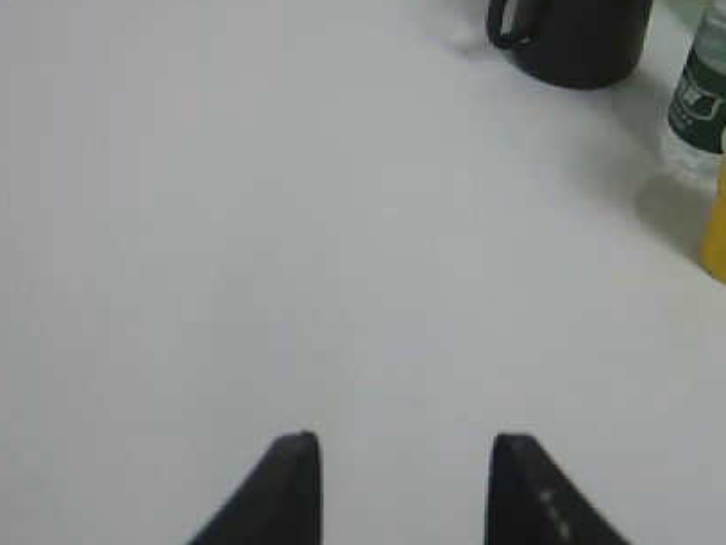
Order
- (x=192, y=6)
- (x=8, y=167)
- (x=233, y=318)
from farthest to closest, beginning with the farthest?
(x=192, y=6)
(x=8, y=167)
(x=233, y=318)

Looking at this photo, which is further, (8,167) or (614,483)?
(8,167)

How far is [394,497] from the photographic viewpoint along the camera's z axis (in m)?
0.381

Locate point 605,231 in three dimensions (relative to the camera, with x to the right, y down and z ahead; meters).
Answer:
(0.138, -0.023, 0.497)

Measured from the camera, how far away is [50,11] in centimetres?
63.6

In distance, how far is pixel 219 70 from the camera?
595 mm

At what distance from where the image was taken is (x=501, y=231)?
49.5 cm

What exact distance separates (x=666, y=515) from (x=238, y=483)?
0.604ft

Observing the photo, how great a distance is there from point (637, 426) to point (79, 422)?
25.6 centimetres

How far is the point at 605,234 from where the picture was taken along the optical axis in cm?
49.6

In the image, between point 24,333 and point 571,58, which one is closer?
point 24,333

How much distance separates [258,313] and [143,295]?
0.198ft

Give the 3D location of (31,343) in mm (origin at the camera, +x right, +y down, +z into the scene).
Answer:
(-161, 35, 434)

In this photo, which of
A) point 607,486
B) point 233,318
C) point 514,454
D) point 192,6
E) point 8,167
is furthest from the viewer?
point 192,6

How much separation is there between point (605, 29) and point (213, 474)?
367mm

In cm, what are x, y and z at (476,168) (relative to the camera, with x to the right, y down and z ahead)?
(6.9, -6.3, 53.2)

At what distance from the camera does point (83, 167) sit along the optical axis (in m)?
0.524

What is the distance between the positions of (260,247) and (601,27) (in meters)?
0.260

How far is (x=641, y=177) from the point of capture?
0.530 meters

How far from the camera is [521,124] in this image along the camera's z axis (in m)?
0.563

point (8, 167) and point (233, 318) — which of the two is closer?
point (233, 318)

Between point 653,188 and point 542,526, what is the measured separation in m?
0.467

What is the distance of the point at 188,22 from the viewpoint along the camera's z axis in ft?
2.074
